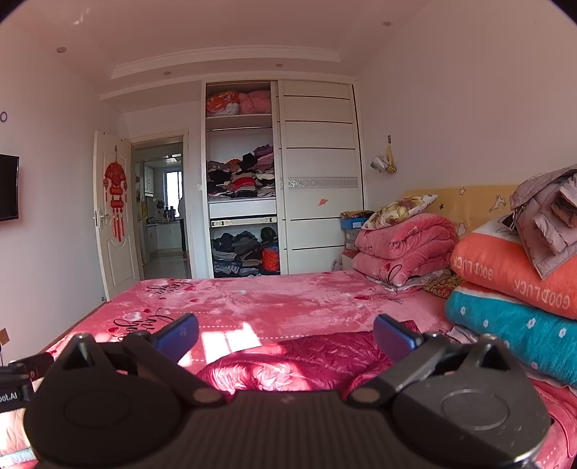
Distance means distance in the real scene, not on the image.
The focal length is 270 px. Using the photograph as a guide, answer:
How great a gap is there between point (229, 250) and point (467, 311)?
232.3 centimetres

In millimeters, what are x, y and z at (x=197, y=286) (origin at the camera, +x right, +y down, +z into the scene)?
(-508, 185, 1486)

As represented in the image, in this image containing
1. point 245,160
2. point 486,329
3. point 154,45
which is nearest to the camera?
point 486,329

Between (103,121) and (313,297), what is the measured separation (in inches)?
110.32

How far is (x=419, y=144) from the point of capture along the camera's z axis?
1627 millimetres

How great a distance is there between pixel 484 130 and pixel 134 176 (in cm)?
346.2

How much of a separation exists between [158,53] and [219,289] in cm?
217.8

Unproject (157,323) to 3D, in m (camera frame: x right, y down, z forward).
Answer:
(-0.502, 0.268, 0.945)

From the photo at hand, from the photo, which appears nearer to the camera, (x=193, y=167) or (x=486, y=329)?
(x=486, y=329)

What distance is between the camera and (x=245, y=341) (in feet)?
2.69

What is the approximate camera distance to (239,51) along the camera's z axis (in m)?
1.93

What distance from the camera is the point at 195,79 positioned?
7.155 feet

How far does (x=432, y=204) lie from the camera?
1.45m

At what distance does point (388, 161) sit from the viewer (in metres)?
2.02

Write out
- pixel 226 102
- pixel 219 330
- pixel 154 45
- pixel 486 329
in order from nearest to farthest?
pixel 486 329
pixel 219 330
pixel 154 45
pixel 226 102

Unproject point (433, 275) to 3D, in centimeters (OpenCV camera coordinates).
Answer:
(73.2, 10.8, 121.7)

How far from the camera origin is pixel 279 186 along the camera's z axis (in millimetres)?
2528

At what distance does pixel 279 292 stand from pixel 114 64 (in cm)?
254.3

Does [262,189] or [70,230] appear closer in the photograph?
[70,230]

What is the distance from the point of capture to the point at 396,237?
1.23m

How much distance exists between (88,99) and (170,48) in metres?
0.97

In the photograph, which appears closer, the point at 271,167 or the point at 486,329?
the point at 486,329

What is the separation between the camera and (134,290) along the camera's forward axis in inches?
55.18
